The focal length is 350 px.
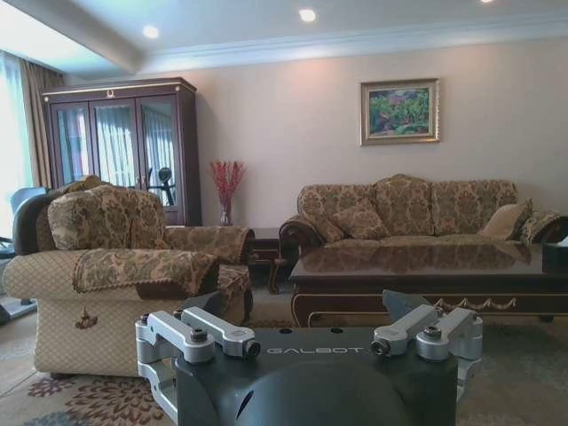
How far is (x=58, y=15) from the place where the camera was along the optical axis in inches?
113.09

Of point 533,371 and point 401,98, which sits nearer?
point 533,371

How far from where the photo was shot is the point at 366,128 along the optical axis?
3.704 m

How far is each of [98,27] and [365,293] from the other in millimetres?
3432

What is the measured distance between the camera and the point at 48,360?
1.749 metres

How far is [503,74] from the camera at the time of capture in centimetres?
348.8

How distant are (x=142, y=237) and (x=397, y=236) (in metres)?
2.326

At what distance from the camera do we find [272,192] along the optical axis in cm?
390.3

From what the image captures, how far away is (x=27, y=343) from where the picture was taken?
2292mm

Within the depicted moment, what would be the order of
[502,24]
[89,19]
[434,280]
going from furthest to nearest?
[502,24]
[89,19]
[434,280]

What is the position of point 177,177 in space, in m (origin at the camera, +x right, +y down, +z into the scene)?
(-1.116, -0.415, 3.609)

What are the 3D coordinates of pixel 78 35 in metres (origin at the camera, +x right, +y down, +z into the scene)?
(-1.856, -1.631, 3.096)

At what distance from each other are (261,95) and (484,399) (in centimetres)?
335.0

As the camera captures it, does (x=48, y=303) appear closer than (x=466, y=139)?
Yes

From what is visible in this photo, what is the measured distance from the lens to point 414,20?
135.13 inches

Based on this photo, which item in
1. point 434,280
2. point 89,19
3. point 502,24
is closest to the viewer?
point 434,280

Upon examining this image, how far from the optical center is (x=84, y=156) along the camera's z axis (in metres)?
3.763

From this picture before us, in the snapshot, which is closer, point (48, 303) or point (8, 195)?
point (48, 303)

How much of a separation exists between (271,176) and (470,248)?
2.218 meters

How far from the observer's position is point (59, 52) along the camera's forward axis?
3.346m

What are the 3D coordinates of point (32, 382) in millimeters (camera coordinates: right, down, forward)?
(-1307, 850, 1787)

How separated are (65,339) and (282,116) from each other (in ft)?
9.527

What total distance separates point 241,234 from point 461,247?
1.517 m
